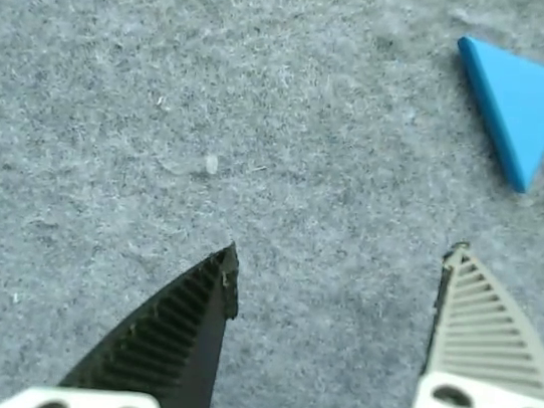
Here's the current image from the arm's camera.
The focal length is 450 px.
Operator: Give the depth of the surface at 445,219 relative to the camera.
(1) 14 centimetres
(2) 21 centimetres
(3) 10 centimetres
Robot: 1
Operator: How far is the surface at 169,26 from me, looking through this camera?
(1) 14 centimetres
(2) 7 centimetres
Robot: 1
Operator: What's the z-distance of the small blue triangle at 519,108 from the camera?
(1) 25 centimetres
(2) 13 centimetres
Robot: 2
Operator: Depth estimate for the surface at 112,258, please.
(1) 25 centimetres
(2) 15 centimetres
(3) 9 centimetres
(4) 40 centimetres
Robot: 2
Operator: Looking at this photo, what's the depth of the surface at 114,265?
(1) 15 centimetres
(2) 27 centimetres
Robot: 1
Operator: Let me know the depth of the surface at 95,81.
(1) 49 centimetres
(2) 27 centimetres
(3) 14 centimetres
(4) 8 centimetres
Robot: 3
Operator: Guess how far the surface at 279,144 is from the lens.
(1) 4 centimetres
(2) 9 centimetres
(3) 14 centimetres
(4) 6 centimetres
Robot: 3
